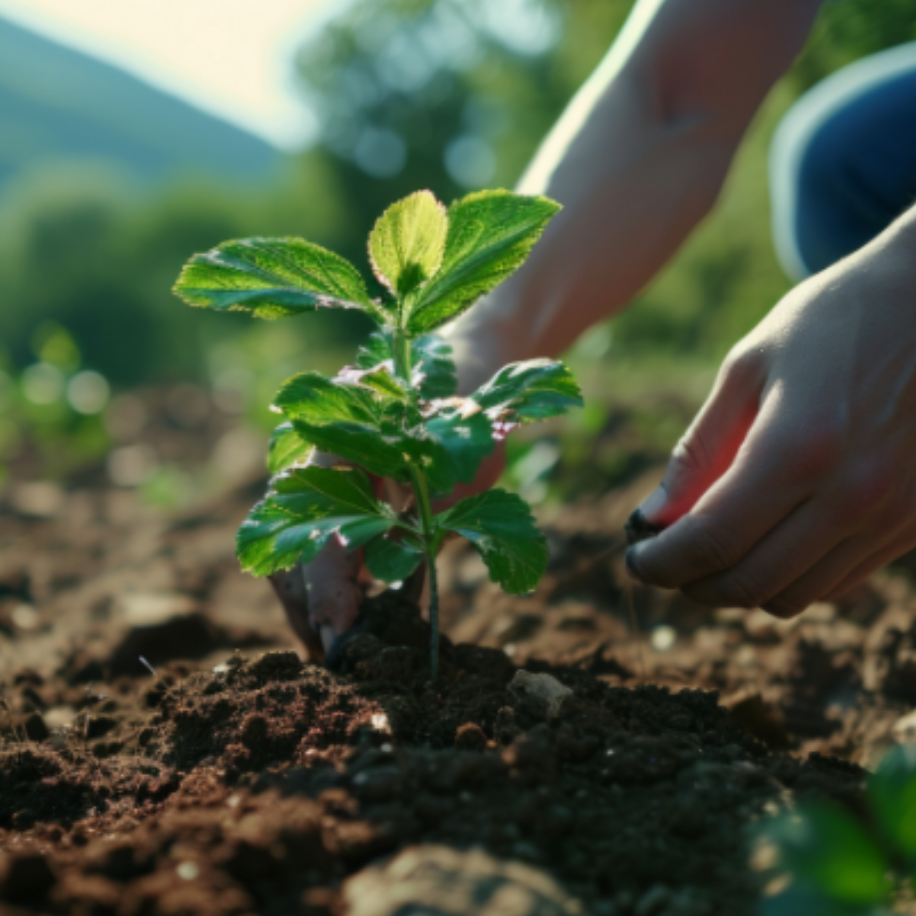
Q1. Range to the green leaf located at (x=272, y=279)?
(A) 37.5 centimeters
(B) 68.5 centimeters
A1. (A)

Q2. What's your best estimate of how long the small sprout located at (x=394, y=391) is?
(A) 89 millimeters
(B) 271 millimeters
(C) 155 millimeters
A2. (C)

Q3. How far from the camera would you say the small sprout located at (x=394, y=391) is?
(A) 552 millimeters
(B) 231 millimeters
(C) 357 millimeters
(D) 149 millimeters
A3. (C)

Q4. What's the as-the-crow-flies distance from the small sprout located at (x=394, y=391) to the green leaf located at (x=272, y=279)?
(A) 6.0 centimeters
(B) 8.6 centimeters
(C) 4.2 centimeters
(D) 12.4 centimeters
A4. (A)

